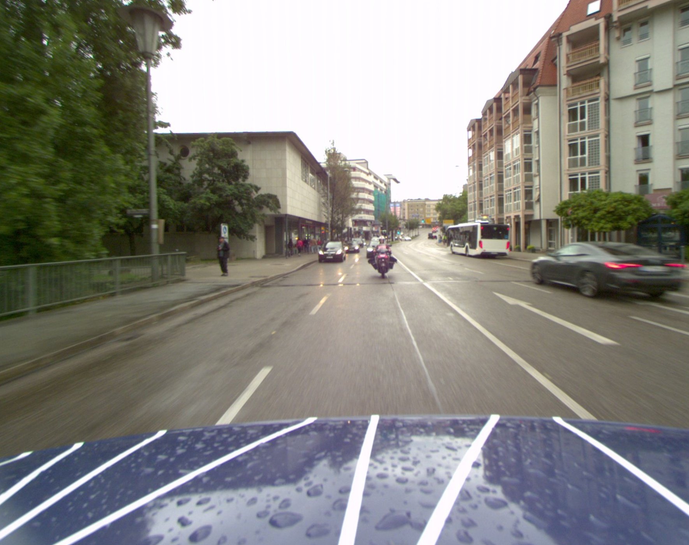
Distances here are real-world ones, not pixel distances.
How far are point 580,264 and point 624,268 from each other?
65.2 inches

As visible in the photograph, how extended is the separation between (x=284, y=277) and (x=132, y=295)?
5.94 meters

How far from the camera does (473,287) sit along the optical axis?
36.9ft

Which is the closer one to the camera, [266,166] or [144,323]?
[144,323]

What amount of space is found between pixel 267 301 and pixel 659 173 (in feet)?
93.6

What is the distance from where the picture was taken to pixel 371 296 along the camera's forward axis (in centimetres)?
1005

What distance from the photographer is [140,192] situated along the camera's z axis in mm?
22901

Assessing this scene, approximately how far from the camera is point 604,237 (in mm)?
24857

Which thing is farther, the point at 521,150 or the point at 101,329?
the point at 521,150

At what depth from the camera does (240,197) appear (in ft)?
78.6

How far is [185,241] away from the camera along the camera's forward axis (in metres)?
28.6

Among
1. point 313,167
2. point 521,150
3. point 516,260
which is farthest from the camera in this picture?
point 313,167

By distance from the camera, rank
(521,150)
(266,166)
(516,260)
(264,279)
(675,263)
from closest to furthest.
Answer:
(675,263), (264,279), (516,260), (266,166), (521,150)

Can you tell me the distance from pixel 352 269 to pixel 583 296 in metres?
12.2

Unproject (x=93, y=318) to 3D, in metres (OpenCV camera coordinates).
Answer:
(-5.16, 0.91, 8.00)

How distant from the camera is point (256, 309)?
9.17m

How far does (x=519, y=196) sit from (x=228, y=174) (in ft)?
90.3

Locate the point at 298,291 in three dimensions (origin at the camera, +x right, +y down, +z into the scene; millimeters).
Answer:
(-1484, 590, 11951)

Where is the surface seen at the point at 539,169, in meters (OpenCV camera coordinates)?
(19.08, -10.01, 32.31)

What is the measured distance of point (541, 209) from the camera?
105ft

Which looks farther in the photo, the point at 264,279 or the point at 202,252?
the point at 202,252

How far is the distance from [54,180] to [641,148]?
33.6 metres

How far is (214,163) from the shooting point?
77.5 ft
